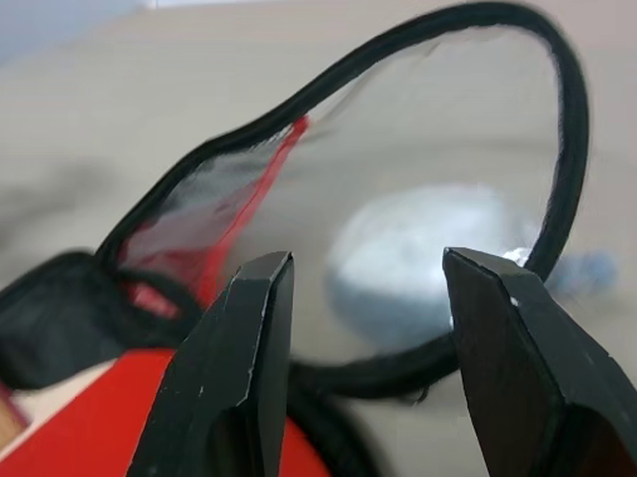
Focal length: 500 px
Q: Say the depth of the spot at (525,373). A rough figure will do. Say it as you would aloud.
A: seven centimetres
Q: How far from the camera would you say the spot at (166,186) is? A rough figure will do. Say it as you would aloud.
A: thirty centimetres
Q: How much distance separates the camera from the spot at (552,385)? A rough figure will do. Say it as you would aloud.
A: six centimetres
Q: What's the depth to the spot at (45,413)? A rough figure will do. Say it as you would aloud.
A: nineteen centimetres
